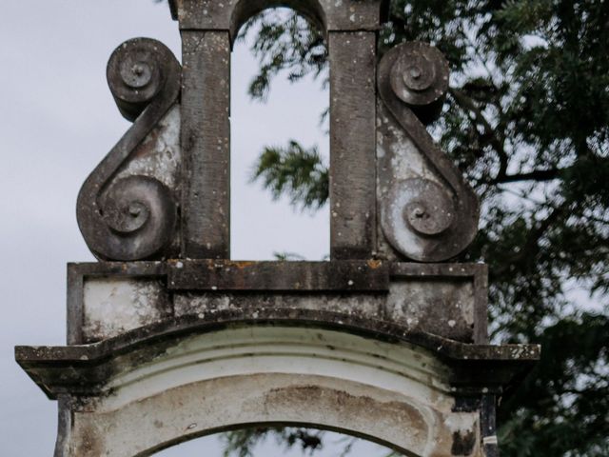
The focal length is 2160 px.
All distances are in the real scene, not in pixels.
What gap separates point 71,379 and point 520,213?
4722 millimetres

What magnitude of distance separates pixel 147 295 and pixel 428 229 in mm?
1153

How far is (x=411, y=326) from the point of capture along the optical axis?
8.49 metres

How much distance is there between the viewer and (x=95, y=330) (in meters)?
8.54

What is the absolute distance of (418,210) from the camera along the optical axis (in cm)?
866

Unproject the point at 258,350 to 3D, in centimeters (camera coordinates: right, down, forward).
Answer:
(-18, 48, 842)

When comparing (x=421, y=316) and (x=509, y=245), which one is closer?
(x=421, y=316)

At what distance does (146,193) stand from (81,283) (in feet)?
1.56

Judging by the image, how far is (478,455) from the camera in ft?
27.3

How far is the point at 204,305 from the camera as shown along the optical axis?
8466 mm

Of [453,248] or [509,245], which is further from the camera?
[509,245]

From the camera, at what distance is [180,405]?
27.5 feet

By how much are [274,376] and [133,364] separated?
21.7 inches

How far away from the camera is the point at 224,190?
345 inches

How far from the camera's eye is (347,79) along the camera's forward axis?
29.3 feet

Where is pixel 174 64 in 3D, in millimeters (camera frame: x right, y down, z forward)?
(-537, -679, 8940)

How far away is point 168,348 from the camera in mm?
8329

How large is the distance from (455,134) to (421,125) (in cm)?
390

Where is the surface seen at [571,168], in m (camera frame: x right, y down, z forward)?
(1.40, -0.32, 11.31)

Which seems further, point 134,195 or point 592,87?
point 592,87

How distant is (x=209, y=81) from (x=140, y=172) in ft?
1.60
